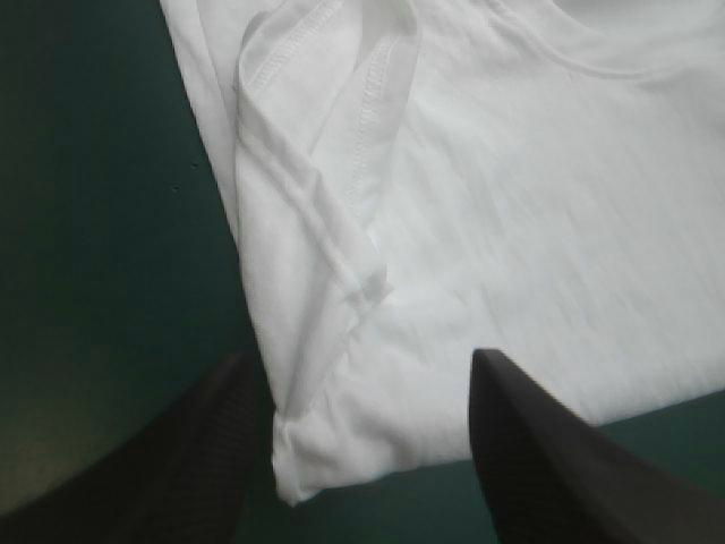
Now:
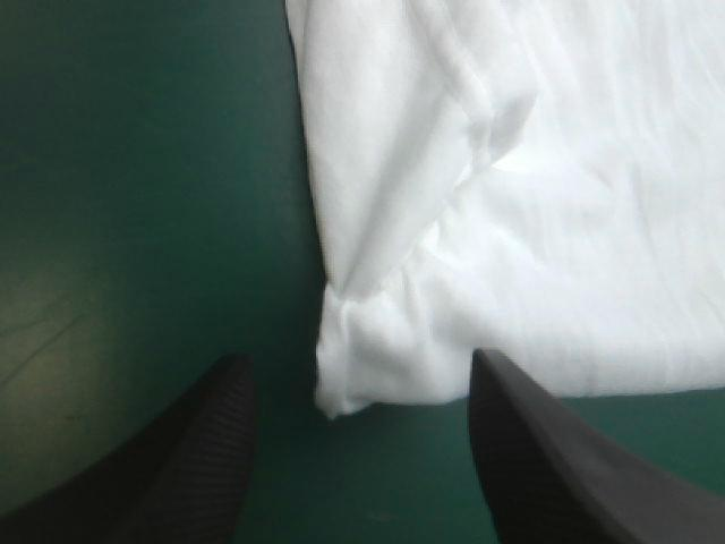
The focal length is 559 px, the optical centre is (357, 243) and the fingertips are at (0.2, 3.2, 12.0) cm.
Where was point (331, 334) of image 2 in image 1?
[279, 447]
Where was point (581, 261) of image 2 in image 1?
[454, 359]
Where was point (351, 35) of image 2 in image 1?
[268, 244]
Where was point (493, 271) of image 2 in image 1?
[390, 380]
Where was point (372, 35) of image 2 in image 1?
[281, 243]
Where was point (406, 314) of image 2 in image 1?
[329, 423]
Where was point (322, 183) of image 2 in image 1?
[262, 341]
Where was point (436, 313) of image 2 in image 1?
[351, 418]
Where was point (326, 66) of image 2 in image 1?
[255, 265]
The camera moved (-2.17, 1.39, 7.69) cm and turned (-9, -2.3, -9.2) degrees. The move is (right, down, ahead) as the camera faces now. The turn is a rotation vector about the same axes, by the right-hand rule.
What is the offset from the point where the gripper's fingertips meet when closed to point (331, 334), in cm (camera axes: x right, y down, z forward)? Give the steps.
In image 1: (279, 447)
Lens distortion: small
Corrected for the turn = (279, 447) rotated by (9, 2.3, 9.2) degrees = (281, 339)
Parallax in x = 281 − 331 = -50 px
Pixels from centre = 281 − 357 = -76 px
Depth = (focal length × move right − pixels from centre × move ahead) ÷ parallax = (559 × (-2.17) − (-76) × 7.69) ÷ (-50) = (-1213.03 − (-584.44)) ÷ (-50) = -628.59 ÷ (-50) = 12.6 cm
Right of the camera = (x − centre x) × depth ÷ focal length = (331 − 357) × 12.6 ÷ 559 = -0.6 cm
Down from the camera = (y − centre y) × depth ÷ focal length = (334 − 243) × 12.6 ÷ 559 = 2.1 cm
Offset = (right, down, depth) − fingertips = (-0.6, 2.1, 12.6) − (0.2, 3.2, 12.0) = (-0.8, -1.1, 0.6) cm
Between the fingers? maybe
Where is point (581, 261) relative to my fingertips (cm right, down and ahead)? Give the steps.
In image 1: (454, 359)
Lens distortion: small
Corrected for the turn = (454, 359) rotated by (9, 2.3, 9.2) degrees = (462, 286)
Parallax in x = 462 − 581 = -119 px
Pixels from centre = 462 − 357 = 105 px
Depth = (focal length × move right − pixels from centre × move ahead) ÷ parallax = (559 × (-2.17) − 105 × 7.69) ÷ (-119) = (-1213.03 − 807.45) ÷ (-119) = -2020.48 ÷ (-119) = 17.0 cm
Right of the camera = (x − centre x) × depth ÷ focal length = (581 − 357) × 17.0 ÷ 559 = 6.8 cm
Down from the camera = (y − centre y) × depth ÷ focal length = (261 − 243) × 17.0 ÷ 559 = 0.5 cm
Offset = (right, down, depth) − fingertips = (6.8, 0.5, 17.0) − (0.2, 3.2, 12.0) = (6.6, -2.7, 5.0) cm
Between the fingers? no
